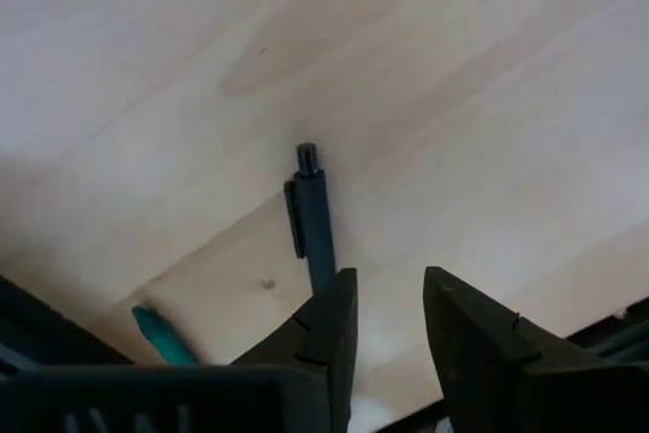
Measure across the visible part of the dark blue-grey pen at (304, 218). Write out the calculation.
Real size ≈ 1.4 cm
Edge pixels: (290, 220), (329, 215)
Size in the image = √((329 − 290)² + (220 − 215)²) = 39 px
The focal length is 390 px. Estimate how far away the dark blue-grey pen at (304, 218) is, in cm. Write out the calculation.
Distance = focal length × real size ÷ size in the image = 390 × 1.4 ÷ 39 = 14.0 cm
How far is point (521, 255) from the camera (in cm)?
15.7
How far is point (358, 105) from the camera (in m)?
0.121
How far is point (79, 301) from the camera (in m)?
0.147
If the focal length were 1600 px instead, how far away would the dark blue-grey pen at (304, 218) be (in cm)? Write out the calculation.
Distance = focal length × real size ÷ size in the image = 1600 × 1.4 ÷ 39 = 57.4 cm
